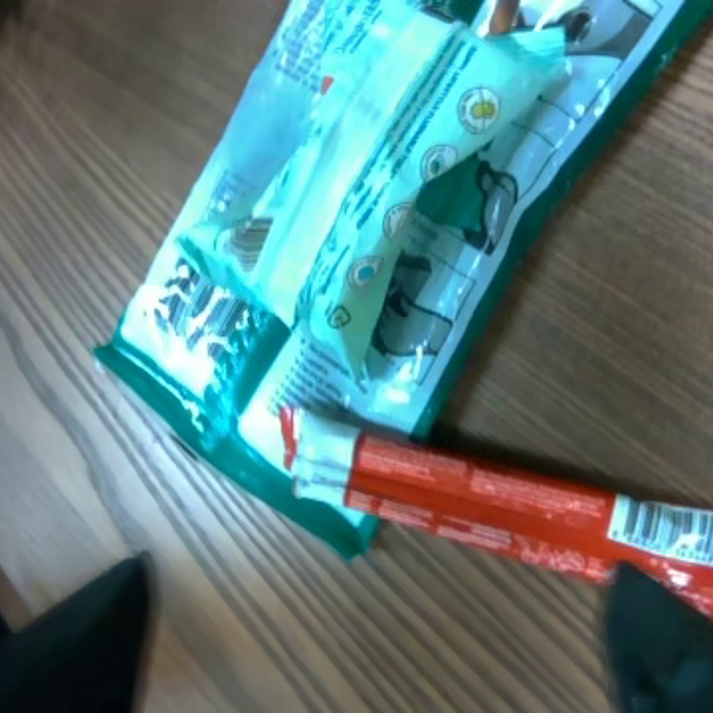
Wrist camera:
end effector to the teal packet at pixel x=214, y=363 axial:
154mm
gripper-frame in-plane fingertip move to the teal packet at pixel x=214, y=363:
64mm to the left, 36mm down
